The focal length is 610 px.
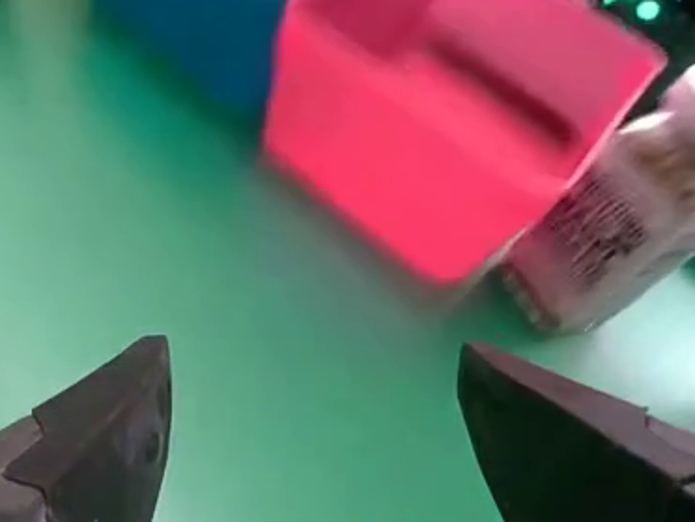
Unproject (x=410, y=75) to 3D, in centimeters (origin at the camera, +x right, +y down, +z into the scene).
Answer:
(3.5, -10.6, 35.8)

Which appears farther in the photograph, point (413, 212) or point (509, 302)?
point (509, 302)

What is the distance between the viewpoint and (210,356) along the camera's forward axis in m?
0.194

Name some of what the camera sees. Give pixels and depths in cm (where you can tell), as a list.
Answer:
- round white-lidded spice jar [656,191]: 21.9 cm
- long pink plastic tray [453,98]

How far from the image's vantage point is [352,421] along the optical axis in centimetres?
20.0

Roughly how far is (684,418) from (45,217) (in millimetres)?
261

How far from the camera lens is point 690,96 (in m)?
0.210

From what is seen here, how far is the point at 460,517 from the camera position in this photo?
0.637ft

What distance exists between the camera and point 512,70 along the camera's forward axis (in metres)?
0.373

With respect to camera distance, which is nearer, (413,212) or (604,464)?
(604,464)

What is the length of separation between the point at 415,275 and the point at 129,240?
11.6 centimetres

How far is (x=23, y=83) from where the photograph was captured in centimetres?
23.7

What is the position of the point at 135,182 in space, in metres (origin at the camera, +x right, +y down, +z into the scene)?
(-0.082, -0.030, 0.228)

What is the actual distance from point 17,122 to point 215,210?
0.085 metres

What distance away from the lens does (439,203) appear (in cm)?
23.2

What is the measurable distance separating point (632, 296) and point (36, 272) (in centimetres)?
22.5

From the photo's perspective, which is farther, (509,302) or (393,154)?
(509,302)

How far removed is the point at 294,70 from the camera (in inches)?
9.26
